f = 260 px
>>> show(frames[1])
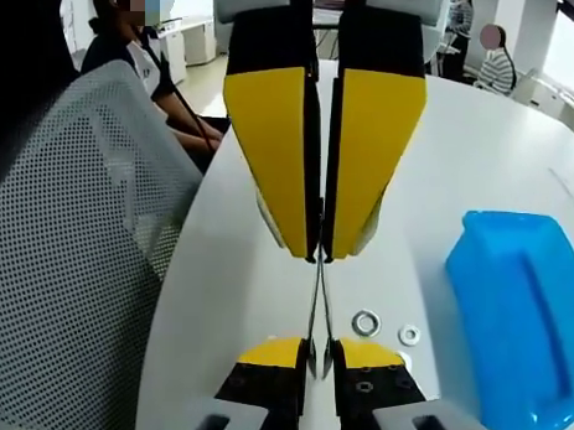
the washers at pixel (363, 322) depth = 15.9 centimetres
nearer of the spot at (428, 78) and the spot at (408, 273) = The spot at (408, 273)
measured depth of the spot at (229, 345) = 15.2 centimetres
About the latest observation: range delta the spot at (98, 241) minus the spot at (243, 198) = -7.8 centimetres
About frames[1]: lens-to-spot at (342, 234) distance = 6.1 centimetres
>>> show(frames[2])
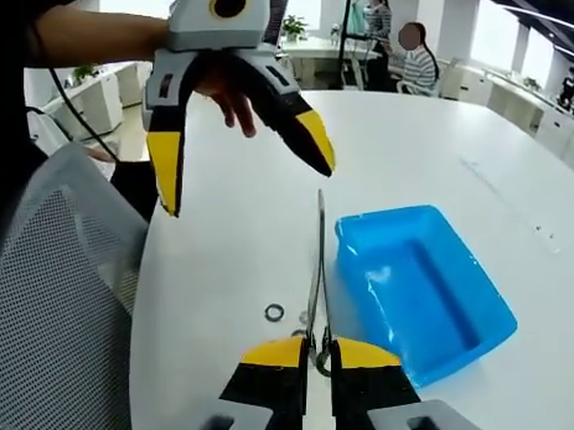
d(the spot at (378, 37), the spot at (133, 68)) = 337.1 centimetres
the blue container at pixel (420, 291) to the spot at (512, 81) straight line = 513.3 centimetres
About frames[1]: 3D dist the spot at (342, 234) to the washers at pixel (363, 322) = 12.4 centimetres
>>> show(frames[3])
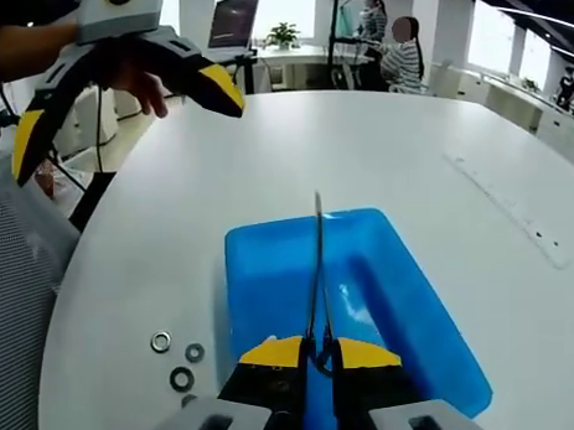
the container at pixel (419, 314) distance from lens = 14.6 centimetres
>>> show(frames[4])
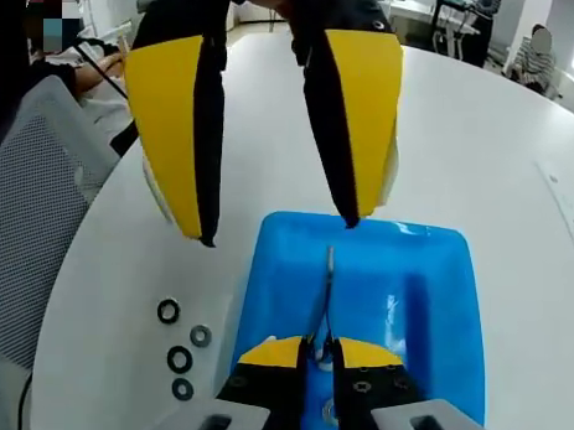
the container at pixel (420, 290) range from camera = 16.1 centimetres
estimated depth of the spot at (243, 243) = 20.0 centimetres
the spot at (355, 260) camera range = 16.6 centimetres
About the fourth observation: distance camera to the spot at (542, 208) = 20.5 centimetres
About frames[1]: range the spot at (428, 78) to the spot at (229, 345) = 76.9 centimetres
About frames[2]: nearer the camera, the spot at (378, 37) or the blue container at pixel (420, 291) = The blue container at pixel (420, 291)
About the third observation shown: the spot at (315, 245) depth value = 20.9 centimetres
